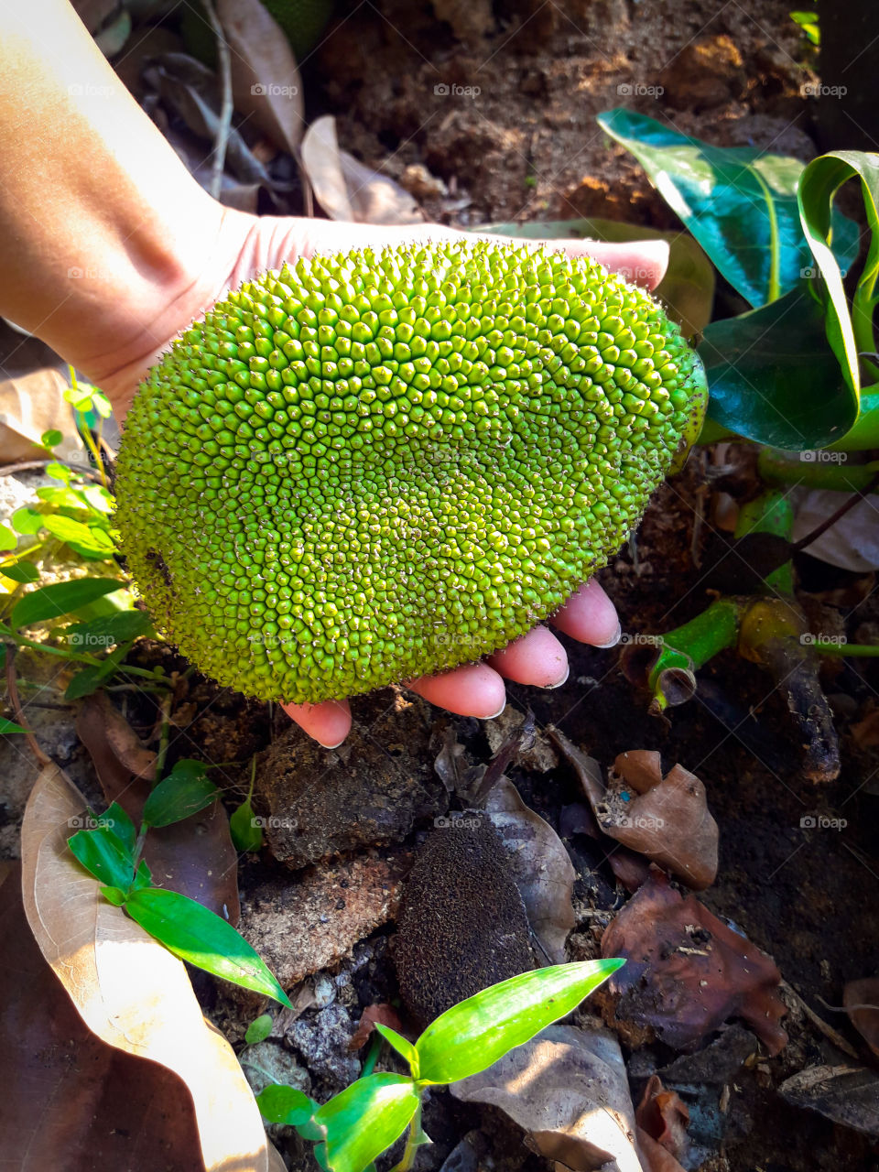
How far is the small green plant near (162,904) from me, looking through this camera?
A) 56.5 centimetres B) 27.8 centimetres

B

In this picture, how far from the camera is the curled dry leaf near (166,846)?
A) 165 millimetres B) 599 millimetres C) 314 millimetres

C

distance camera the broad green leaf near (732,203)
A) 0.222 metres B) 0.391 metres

B

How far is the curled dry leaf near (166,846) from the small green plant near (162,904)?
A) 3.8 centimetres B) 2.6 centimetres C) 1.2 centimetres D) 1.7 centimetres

A

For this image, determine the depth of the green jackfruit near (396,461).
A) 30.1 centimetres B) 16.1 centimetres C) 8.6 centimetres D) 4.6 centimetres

A

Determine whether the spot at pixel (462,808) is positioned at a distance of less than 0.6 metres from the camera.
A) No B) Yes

B

